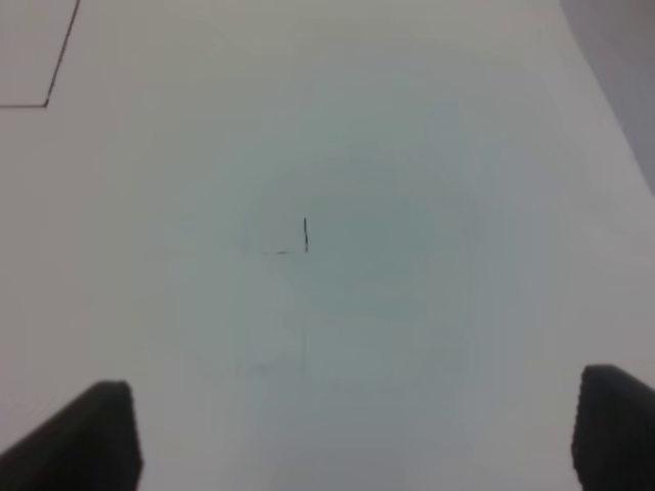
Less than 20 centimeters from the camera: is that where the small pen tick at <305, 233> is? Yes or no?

no

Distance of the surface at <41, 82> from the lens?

approximately 52.1 centimeters

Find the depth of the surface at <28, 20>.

approximately 57.1 centimeters

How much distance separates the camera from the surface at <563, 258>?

approximately 45.9 centimeters

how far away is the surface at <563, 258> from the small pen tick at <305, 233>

approximately 19.0 centimeters

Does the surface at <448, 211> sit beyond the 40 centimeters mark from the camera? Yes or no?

yes

